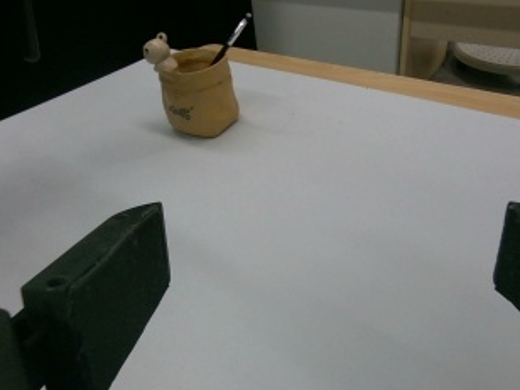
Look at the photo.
The distance from the camera to the tan cup at (x=200, y=103) comes out to 38.4 cm.
The breadth of the tan cup at (x=200, y=103) is about 7.8 cm.
